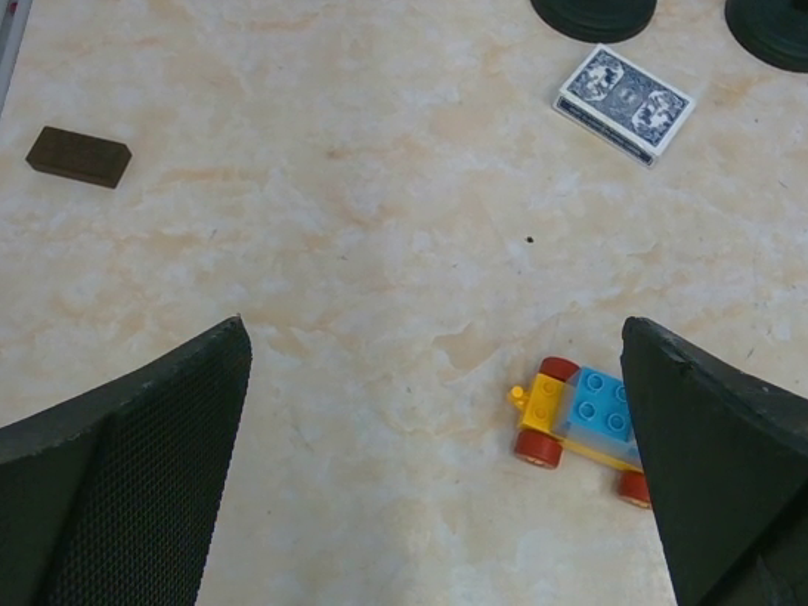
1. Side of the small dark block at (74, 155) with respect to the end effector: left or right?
left
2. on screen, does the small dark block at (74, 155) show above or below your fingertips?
above
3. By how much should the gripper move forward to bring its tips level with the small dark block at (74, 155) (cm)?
24.7 cm
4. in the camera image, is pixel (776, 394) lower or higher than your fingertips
lower
